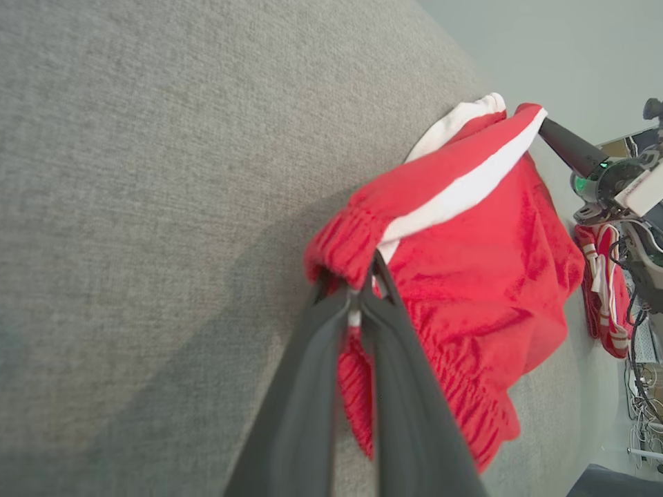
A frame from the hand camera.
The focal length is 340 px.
Quick one: how much further out is point 599,290 than point 545,304? Don't use digits.
fourteen centimetres

Does the shorts at 474,332 lie farther from the camera than point 606,43? Write 1 for yes and 0 for no.
0

Tell me the distance between point 545,304 and the shorts at 474,332. Don't use digits.
ten centimetres

Could you estimate how far point 246,256 is from the camera? Don't use digits.
twelve centimetres

Let me know the depth of point 566,475. Don't use digits.
thirty centimetres

For this image, determine the depth of point 648,436. Don't use digits.
two hundred fifteen centimetres

